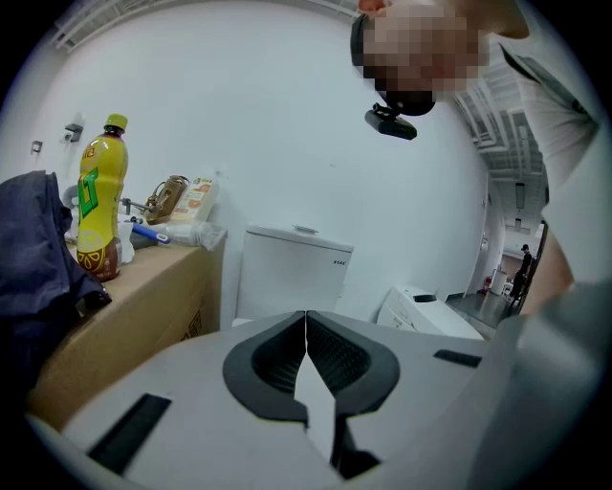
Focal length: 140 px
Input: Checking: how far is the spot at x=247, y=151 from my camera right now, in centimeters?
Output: Approx. 50.5 cm
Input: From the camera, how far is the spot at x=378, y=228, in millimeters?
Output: Approx. 710 mm
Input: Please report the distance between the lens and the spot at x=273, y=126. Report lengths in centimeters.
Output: Approx. 51.0 cm
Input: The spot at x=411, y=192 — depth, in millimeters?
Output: Approx. 738 mm
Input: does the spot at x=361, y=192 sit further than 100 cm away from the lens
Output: No
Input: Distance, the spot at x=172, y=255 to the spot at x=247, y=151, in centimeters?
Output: Approx. 49.2 cm
